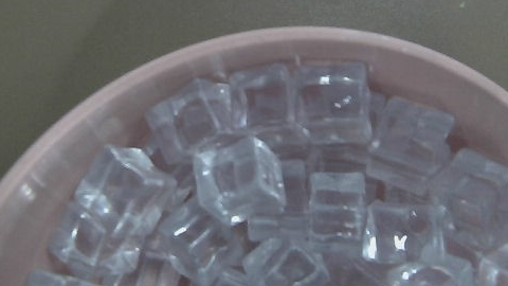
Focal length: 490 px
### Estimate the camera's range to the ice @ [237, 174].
Estimated at 6.5in.

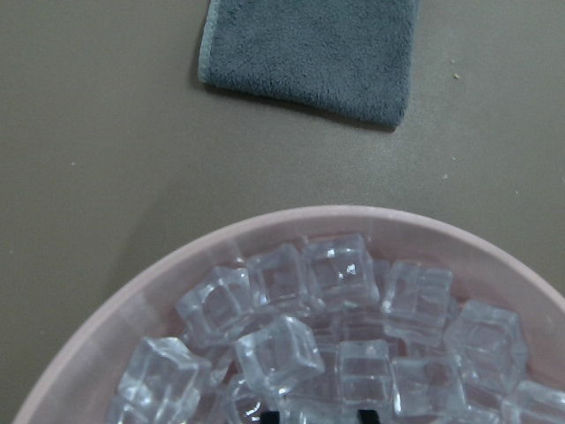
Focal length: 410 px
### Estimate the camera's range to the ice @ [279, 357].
Estimated at 5.9in.

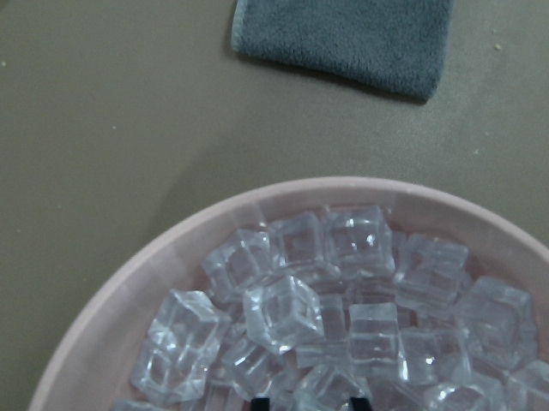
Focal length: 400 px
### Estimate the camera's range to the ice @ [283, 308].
Estimated at 6.1in.

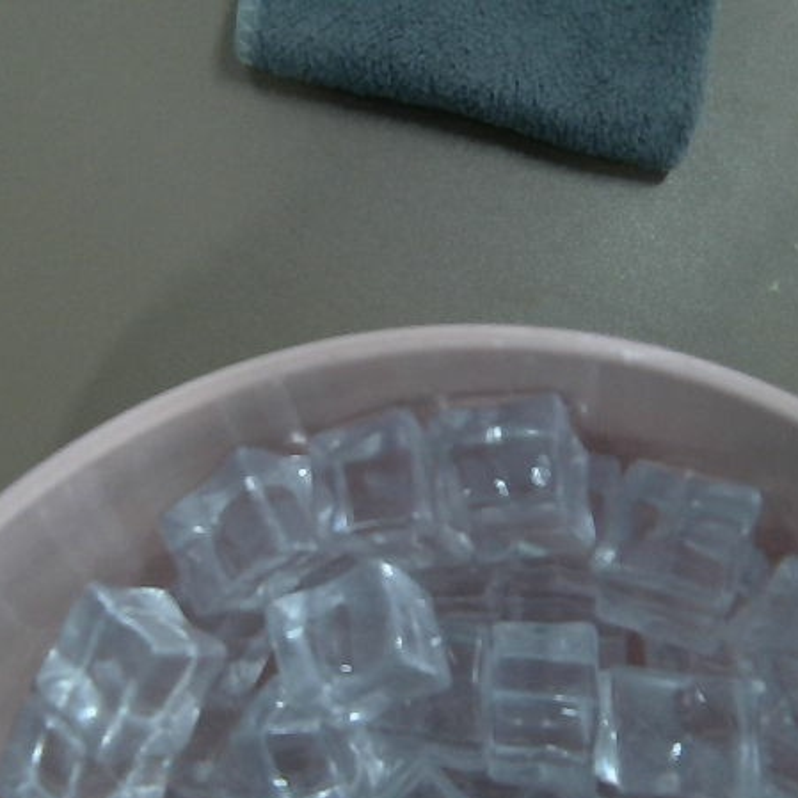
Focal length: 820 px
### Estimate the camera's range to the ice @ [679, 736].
Estimated at 5.6in.

